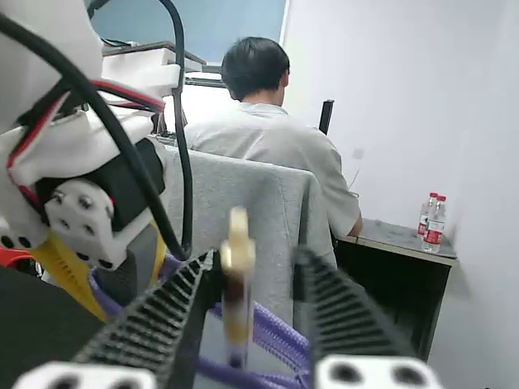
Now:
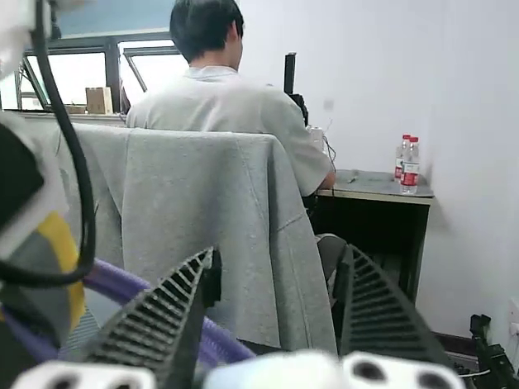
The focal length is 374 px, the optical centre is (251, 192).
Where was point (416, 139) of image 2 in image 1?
[444, 198]
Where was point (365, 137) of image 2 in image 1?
[392, 190]
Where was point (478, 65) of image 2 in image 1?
[513, 135]
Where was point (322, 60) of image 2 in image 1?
[357, 111]
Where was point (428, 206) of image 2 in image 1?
[449, 267]
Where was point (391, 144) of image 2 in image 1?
[417, 201]
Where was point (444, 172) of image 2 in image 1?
[468, 235]
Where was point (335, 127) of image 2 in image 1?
[362, 176]
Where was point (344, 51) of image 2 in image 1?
[380, 105]
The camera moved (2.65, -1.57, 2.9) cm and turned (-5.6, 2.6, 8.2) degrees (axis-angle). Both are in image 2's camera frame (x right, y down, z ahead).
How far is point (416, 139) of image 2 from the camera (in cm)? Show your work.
Match in image 1: (444, 198)
Lens distortion: small
With the camera's turn undone = (444, 198) rotated by (5.6, -2.6, -8.2) degrees = (421, 136)
Parallax in x = 421 - 416 = 5 px, too small to triangulate
Depth: about 156.9 cm
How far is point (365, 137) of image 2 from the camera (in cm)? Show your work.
Match in image 1: (392, 190)
Lens distortion: small
With the camera's turn undone = (392, 190) rotated by (5.6, -2.6, -8.2) degrees = (370, 135)
Parallax in x = 370 - 365 = 5 px, too small to triangulate
Depth: about 186.1 cm
